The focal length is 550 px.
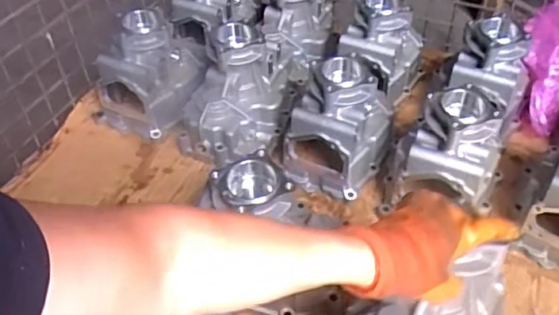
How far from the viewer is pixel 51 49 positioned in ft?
3.166

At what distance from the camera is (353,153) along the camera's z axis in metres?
0.901

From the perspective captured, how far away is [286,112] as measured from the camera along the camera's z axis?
108.7 centimetres

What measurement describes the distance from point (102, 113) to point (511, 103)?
2.531ft

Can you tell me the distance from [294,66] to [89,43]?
526 millimetres

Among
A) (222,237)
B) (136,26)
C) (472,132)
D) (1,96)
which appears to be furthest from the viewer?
(136,26)

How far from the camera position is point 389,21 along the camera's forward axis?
101.7 centimetres

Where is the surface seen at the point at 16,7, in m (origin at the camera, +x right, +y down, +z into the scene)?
(-0.424, -0.242, 0.884)

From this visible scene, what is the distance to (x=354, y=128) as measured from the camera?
2.878ft

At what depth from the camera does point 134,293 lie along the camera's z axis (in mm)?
310

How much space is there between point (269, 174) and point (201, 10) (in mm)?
551

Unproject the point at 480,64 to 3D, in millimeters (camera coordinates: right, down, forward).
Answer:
(359, -165, 962)

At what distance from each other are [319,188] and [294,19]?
0.391 metres

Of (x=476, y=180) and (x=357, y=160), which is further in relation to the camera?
(x=357, y=160)

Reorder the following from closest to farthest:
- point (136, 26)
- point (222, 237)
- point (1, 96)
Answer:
1. point (222, 237)
2. point (1, 96)
3. point (136, 26)

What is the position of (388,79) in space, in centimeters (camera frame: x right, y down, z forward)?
(20.9, -14.9, 103.9)

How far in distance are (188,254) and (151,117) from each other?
702 mm

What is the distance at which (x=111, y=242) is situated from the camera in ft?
0.977

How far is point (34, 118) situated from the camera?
0.982 m

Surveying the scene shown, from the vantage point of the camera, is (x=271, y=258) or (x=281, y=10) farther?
(x=281, y=10)

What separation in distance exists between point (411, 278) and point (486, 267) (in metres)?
0.123

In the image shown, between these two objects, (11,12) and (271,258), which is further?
(11,12)

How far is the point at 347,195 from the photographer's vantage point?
3.046ft
